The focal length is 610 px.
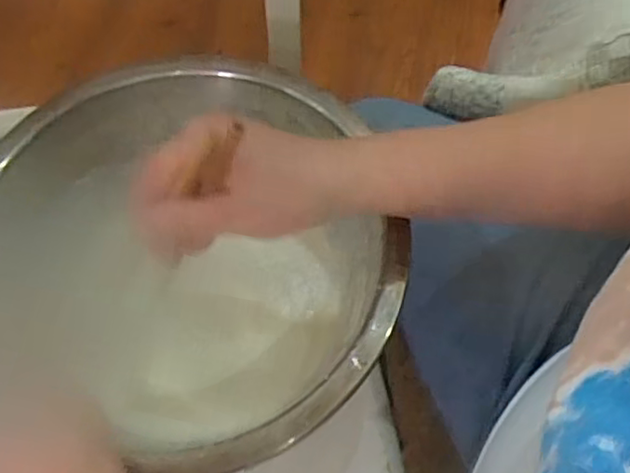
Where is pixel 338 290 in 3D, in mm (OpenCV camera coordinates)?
(17, 38, 441)

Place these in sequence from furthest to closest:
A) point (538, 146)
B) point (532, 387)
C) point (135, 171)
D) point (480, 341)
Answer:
point (135, 171), point (480, 341), point (532, 387), point (538, 146)

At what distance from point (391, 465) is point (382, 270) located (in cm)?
14.6

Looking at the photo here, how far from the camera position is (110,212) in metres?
0.462

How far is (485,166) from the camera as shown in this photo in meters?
0.301

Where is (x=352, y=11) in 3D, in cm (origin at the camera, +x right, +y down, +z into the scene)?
(6.5, -39.1, 104.8)

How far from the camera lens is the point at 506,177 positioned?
0.300 meters

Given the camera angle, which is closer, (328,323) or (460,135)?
(460,135)

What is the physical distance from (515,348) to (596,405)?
0.612 feet

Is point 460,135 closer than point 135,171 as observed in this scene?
Yes

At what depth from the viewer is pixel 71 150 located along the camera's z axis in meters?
0.435

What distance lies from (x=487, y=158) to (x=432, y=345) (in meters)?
0.182

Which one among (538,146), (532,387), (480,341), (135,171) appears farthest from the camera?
(135,171)

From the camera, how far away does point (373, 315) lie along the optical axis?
334 mm

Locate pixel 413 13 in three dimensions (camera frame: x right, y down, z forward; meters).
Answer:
(0.175, -0.395, 1.067)

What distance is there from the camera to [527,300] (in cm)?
40.4

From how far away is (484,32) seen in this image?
107.3 cm

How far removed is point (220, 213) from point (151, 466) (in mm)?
127

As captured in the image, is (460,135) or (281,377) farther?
(281,377)

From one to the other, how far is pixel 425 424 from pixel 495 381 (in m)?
0.109

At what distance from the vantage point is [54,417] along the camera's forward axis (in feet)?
0.969

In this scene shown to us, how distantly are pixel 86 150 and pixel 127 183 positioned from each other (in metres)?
0.040

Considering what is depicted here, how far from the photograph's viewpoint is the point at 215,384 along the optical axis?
0.422 meters
